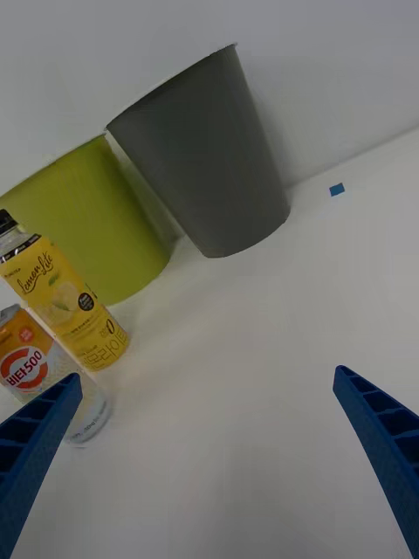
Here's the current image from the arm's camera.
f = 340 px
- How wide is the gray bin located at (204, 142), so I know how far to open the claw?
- 162 mm
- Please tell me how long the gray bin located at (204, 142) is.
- 228 mm
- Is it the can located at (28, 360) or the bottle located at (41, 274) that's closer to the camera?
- the can
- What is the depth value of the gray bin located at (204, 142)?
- 410 mm
